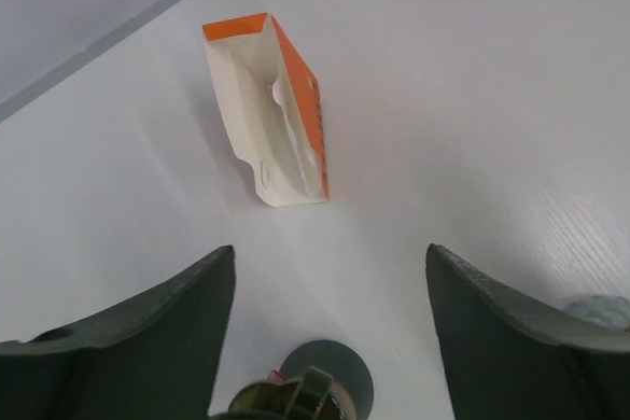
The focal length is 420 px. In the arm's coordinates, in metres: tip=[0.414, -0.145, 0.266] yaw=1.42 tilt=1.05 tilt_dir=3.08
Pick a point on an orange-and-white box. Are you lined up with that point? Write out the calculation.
Orange-and-white box: pixel (280, 94)
Where the gripper would land if it went straight down: (377, 265)
Gap right in the image ≈ -0.061 m
Gap up in the image ≈ 0.124 m
Image right, in the arm's axes = (cos(yaw), sin(yaw)) = (cos(1.42), sin(1.42)) = (0.150, 0.989)
Image up, in the arm's axes = (-sin(yaw), cos(yaw)) = (-0.989, 0.150)
Move = gap right · image right + gap up · image up = -0.061 · (0.150, 0.989) + 0.124 · (-0.989, 0.150) = (-0.132, -0.042) m
Goal = tip + move = (0.414, -0.145) + (-0.132, -0.042) = (0.282, -0.187) m
Length of the move = √((-0.132)² + (-0.042)²) = 0.139 m
Lined up (within 0.02 m)? 0.139 ≥ 0.02, so no
